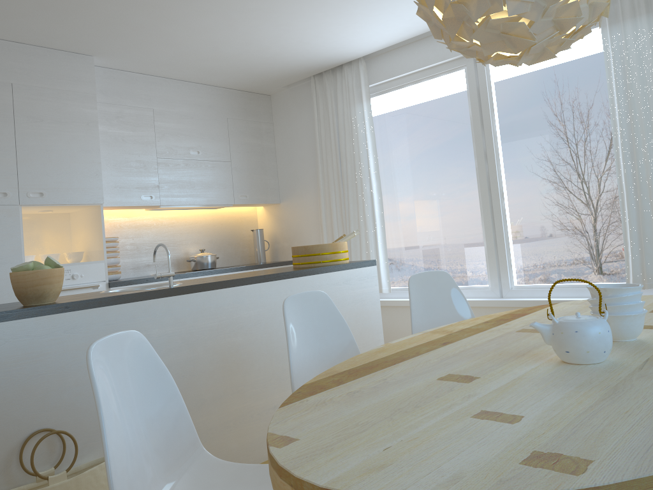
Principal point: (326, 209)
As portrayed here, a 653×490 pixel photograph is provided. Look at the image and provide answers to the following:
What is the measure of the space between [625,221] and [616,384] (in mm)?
2754

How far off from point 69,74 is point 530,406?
4120 mm

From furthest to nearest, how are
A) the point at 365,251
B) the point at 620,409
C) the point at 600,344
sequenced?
the point at 365,251, the point at 600,344, the point at 620,409

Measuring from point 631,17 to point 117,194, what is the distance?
12.9ft

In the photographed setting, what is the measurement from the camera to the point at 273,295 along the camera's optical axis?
3.08 metres

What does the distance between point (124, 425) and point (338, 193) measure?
395cm

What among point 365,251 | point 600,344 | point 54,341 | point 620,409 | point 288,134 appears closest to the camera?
point 620,409

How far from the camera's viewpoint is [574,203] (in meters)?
3.97

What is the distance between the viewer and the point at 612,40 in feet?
11.9

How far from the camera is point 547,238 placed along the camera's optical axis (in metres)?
4.11

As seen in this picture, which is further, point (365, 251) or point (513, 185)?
point (365, 251)

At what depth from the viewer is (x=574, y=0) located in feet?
5.18

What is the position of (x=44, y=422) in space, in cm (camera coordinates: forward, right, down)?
(217, -108, 82)

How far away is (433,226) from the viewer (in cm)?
476

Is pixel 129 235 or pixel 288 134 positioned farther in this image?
pixel 288 134

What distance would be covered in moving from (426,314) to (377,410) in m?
1.61

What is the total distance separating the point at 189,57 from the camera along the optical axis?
15.1 feet

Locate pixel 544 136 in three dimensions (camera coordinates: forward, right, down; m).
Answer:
(4.11, 1.59, -0.53)

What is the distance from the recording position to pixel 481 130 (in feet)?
14.5

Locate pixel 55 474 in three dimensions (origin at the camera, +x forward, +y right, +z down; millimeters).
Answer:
(2180, -1045, 1023)

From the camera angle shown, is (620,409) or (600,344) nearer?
(620,409)

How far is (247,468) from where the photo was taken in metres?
1.62

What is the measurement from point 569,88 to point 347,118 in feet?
6.32
